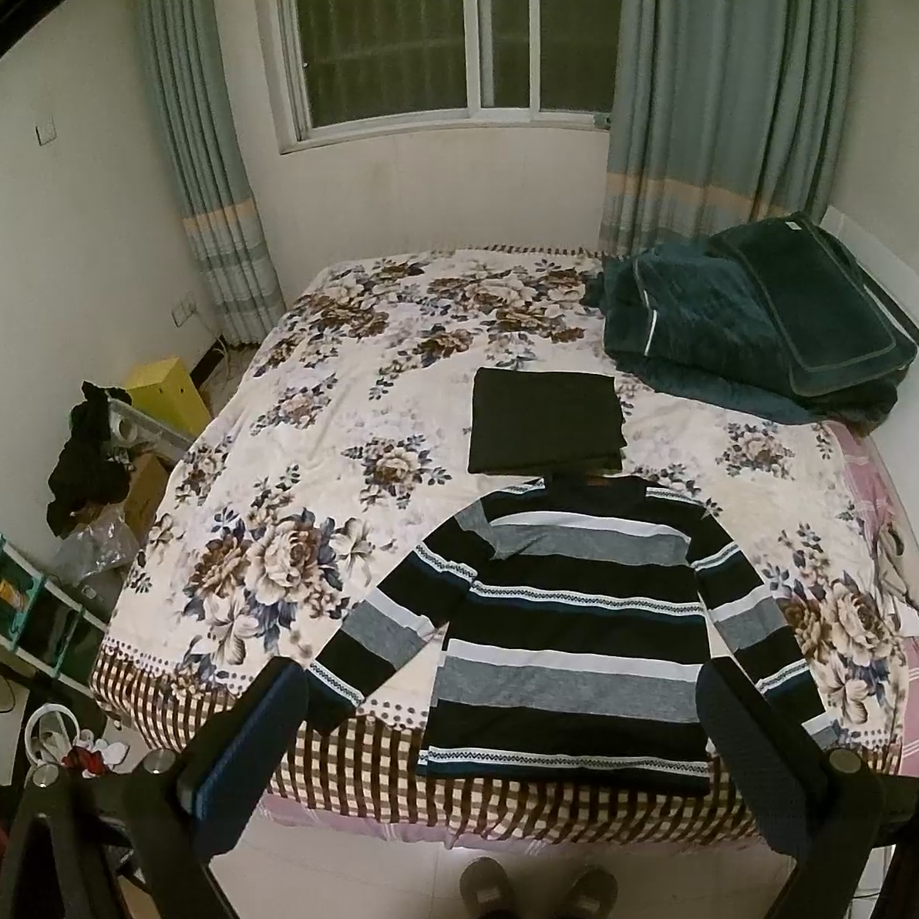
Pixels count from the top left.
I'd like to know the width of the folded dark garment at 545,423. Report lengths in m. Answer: 0.300 metres
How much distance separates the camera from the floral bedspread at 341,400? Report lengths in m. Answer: 1.010 metres
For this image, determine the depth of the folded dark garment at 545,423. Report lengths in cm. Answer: 91.2 centimetres
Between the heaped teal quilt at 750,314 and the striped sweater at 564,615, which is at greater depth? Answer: the heaped teal quilt
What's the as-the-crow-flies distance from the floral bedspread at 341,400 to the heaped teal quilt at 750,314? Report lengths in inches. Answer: 39.9 inches
